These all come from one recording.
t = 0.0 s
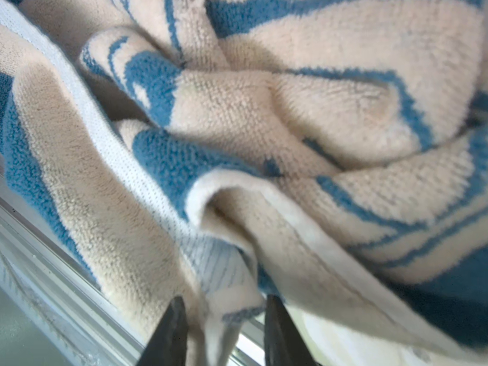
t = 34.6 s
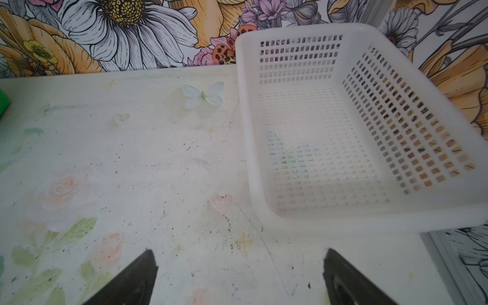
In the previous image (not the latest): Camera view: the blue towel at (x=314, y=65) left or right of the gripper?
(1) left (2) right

2

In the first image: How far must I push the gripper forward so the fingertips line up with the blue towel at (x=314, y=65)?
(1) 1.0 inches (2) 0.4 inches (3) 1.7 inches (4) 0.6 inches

1

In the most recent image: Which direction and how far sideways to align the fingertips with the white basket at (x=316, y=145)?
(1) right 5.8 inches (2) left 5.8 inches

1

